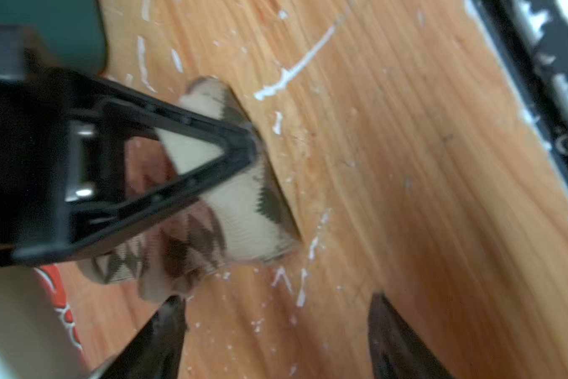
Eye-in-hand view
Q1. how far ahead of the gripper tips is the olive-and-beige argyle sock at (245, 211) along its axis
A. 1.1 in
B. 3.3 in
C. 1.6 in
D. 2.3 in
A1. C

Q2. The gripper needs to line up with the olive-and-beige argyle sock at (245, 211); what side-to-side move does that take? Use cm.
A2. 1.0 cm left

